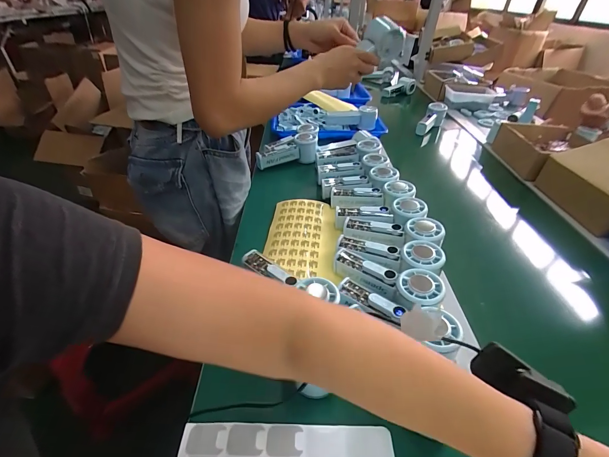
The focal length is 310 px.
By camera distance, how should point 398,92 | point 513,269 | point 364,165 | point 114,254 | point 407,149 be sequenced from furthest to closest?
1. point 513,269
2. point 407,149
3. point 398,92
4. point 364,165
5. point 114,254

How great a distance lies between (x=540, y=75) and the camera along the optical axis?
5.668 feet

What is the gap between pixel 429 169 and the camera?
1.62 meters

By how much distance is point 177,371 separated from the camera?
0.90 meters

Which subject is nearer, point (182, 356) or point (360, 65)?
point (182, 356)

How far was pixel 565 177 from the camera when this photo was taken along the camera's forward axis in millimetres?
631

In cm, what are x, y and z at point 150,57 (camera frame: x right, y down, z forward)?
(-21.8, -24.2, 43.2)

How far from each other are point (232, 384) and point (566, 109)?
1.92 meters

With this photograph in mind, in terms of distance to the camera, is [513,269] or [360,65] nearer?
[360,65]

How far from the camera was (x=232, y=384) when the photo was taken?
317mm

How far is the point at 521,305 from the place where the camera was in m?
1.78

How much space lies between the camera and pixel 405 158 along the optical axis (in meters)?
1.56

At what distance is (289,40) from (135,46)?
0.31m

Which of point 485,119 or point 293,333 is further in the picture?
point 485,119

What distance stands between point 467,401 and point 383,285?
0.22 m

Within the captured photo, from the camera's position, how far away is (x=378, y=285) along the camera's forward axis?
0.42 metres

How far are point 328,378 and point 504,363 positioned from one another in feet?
0.49

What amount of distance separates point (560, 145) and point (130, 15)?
3.162 feet

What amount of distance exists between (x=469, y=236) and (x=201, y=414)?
1893mm

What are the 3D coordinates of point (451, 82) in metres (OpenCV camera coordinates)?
(0.573, -0.568, 1.192)

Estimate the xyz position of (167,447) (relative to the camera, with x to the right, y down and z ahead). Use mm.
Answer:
(-372, 594, 831)

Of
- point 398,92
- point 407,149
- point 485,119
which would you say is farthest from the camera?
point 407,149

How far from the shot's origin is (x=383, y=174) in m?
0.60
